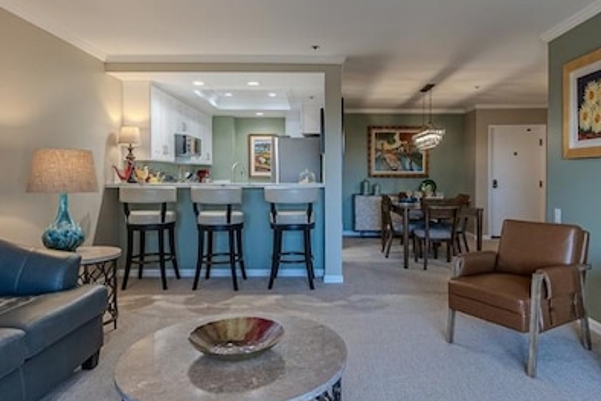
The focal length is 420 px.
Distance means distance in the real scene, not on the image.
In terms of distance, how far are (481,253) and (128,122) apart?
3908 mm

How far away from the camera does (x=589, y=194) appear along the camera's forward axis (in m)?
3.07

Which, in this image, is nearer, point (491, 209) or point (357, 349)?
point (357, 349)

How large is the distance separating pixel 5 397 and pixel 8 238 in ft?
5.31

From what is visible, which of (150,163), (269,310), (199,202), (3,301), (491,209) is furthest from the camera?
(491,209)

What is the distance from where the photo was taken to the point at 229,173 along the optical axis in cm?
796

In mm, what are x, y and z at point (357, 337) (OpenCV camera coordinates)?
(416, 969, 3026)

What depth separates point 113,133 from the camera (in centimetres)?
463

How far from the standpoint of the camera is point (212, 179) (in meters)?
7.84

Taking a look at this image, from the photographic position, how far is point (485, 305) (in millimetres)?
2585

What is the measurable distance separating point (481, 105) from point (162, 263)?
588 cm

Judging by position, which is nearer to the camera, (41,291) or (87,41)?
(41,291)

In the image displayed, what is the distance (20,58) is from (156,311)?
2208 millimetres

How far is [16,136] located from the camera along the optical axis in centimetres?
321

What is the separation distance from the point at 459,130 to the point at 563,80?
184 inches

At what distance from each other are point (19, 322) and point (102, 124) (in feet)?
9.23

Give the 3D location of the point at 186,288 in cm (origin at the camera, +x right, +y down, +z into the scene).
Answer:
(-111, 87, 430)

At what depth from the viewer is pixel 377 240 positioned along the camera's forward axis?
24.1 feet

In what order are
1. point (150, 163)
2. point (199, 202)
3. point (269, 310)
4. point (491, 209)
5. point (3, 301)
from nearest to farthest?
point (3, 301) < point (269, 310) < point (199, 202) < point (150, 163) < point (491, 209)

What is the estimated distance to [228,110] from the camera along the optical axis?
7.34 metres

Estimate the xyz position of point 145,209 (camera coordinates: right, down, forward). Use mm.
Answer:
(-1684, 88, 4746)

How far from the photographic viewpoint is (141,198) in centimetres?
419
